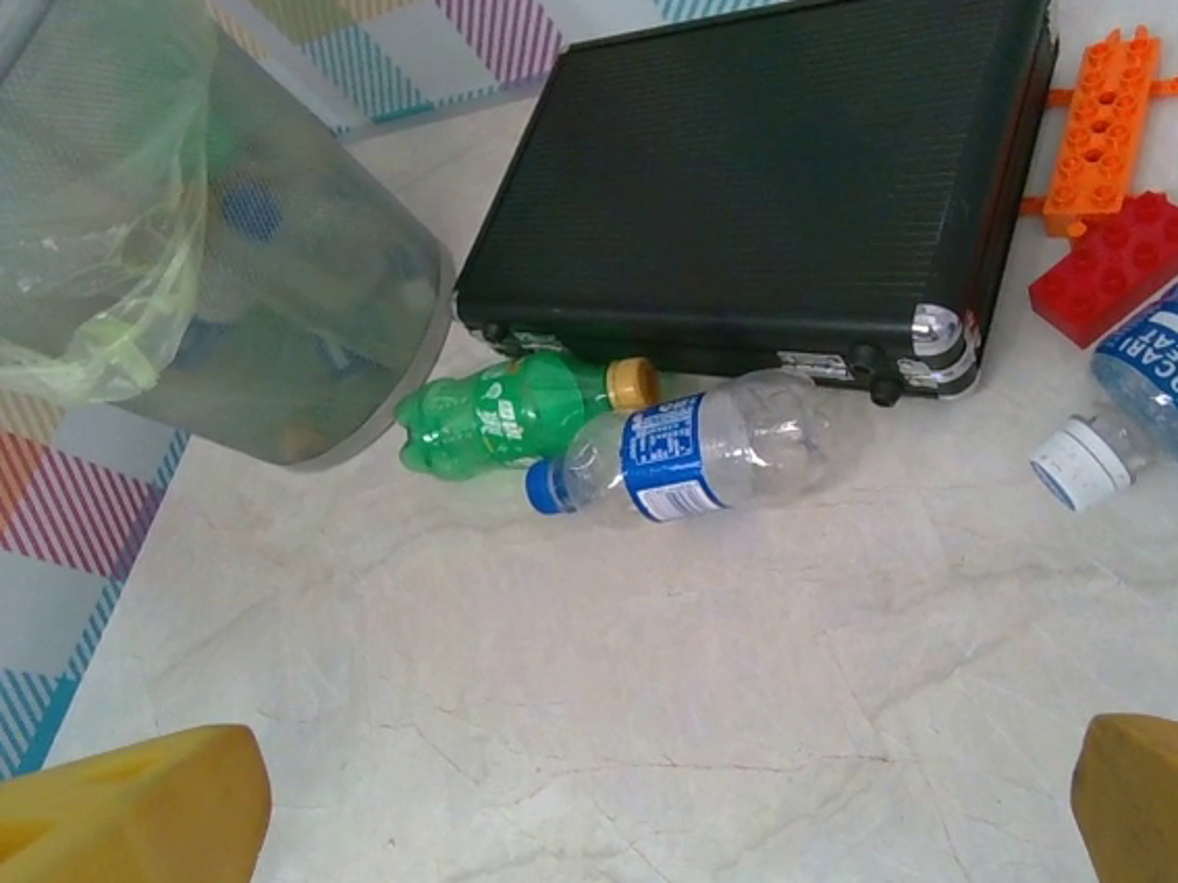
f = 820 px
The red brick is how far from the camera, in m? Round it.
0.34 m
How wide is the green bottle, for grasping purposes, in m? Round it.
0.05 m
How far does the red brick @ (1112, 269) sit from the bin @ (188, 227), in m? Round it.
0.44 m
